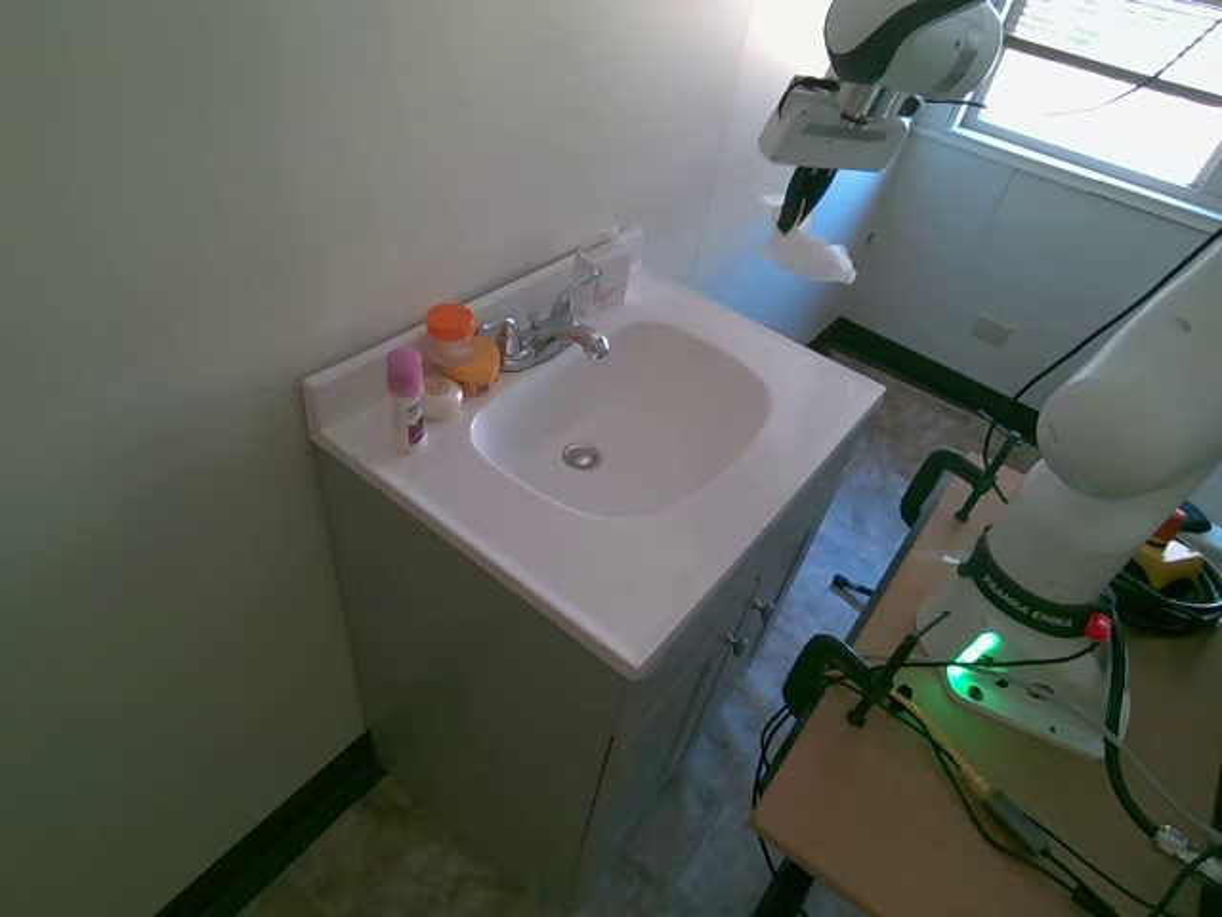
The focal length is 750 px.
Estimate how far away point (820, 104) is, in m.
0.864
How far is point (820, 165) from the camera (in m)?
0.945
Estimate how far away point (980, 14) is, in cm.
73.8
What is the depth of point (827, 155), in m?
0.926
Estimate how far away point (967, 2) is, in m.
0.643
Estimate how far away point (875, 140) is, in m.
0.941
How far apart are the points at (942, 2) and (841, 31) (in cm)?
10.3
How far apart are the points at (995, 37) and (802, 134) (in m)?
0.213
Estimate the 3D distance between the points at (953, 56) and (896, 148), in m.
0.220
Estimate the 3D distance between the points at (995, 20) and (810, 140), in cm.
21.5
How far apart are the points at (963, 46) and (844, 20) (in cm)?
12.2
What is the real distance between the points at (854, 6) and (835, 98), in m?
0.160
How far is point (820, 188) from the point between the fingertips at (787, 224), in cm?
6.4
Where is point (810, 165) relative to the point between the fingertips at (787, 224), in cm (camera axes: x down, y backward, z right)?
-4.9, 8.1, 1.0
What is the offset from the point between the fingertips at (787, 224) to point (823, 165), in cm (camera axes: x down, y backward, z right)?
-4.9, 8.0, 2.6
